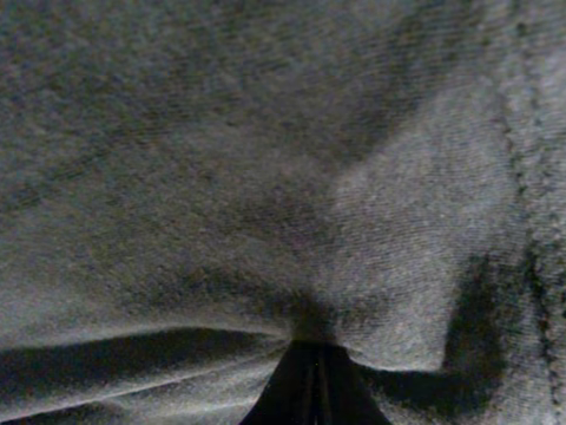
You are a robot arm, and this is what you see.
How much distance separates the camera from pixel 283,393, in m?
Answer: 0.063 m
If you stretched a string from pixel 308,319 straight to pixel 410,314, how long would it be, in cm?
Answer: 2.2 cm
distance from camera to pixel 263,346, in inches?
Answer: 3.6 in
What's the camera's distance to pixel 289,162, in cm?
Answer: 6.9 cm
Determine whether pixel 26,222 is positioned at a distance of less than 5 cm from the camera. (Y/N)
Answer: N
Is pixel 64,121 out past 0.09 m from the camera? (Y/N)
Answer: N
